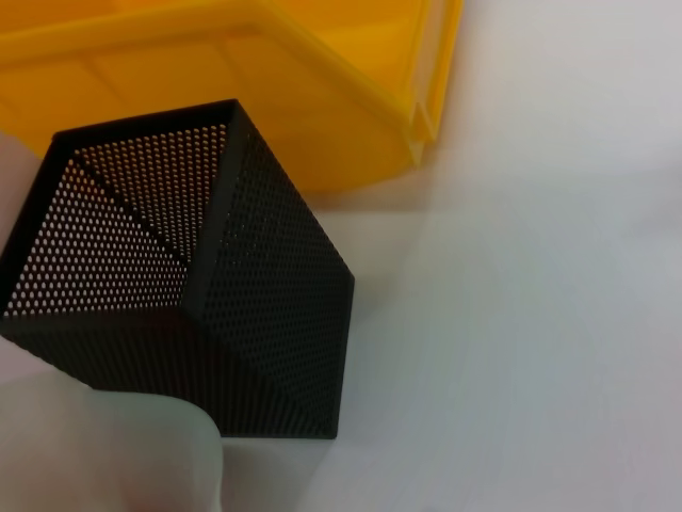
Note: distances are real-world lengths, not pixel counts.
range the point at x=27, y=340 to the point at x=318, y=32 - 0.251 meters.
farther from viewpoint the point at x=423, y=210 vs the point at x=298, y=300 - The point at x=423, y=210.
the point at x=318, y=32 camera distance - 0.373 meters.
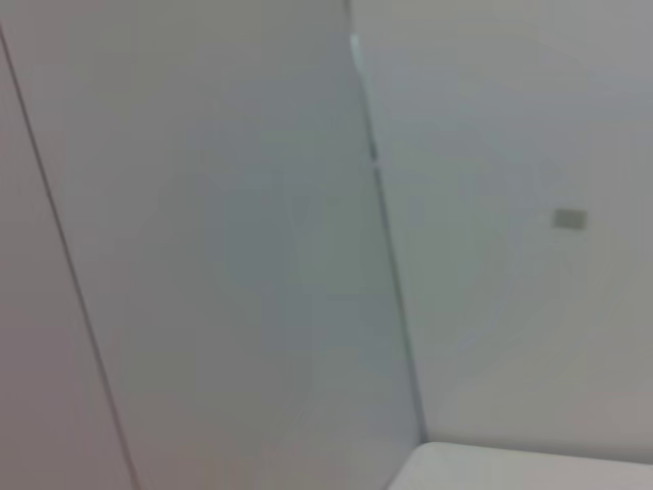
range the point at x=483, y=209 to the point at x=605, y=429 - 0.271 meters.
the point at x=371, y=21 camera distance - 0.657 meters.
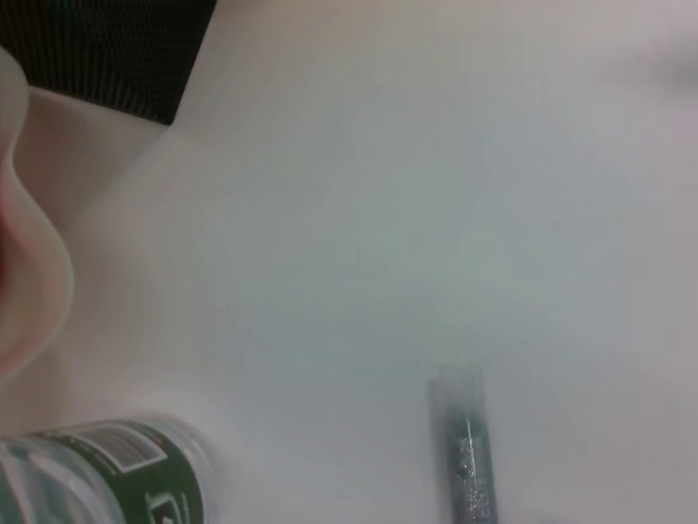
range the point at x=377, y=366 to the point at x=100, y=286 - 0.107 meters.
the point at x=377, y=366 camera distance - 0.234 meters.
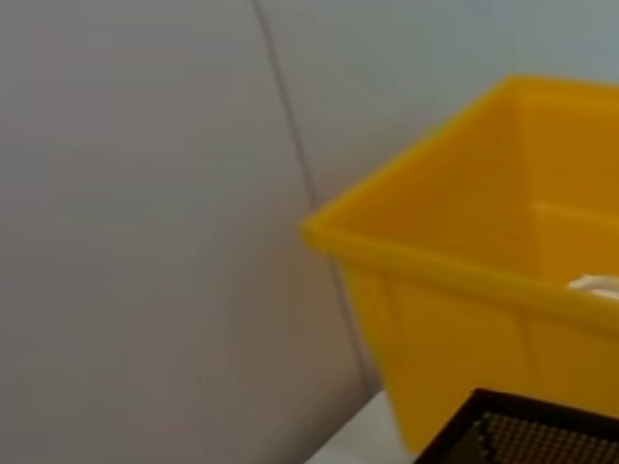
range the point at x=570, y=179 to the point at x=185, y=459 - 0.200 meters.
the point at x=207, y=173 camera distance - 0.474 meters.
